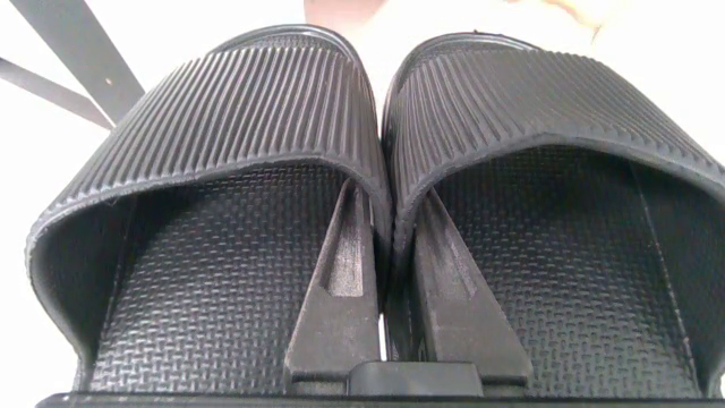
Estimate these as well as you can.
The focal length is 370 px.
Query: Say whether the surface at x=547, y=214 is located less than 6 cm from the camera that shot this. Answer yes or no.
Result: no
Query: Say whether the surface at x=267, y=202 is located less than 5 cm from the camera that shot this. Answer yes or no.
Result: no
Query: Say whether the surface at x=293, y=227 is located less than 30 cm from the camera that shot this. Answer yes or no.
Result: yes
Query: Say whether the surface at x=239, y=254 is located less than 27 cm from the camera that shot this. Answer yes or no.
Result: yes
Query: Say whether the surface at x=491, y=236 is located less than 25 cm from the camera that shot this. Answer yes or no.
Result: yes
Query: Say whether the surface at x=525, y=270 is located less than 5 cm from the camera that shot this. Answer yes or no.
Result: no
